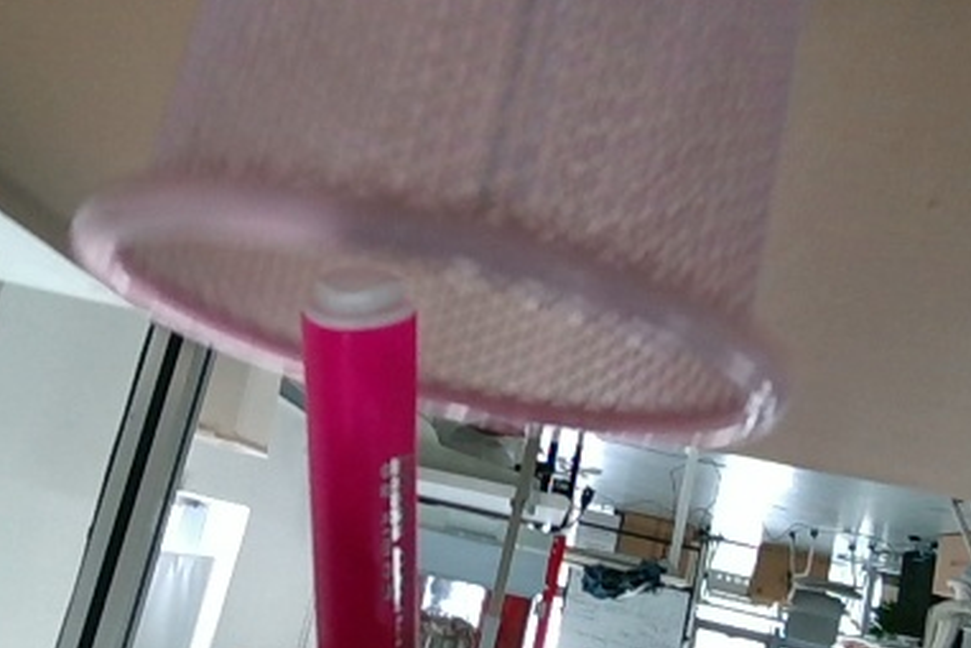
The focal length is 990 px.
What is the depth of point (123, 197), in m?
0.125
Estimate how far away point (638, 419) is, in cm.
15.5
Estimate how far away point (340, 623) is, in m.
0.134
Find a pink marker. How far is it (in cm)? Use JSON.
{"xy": [360, 320], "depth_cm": 11.8}
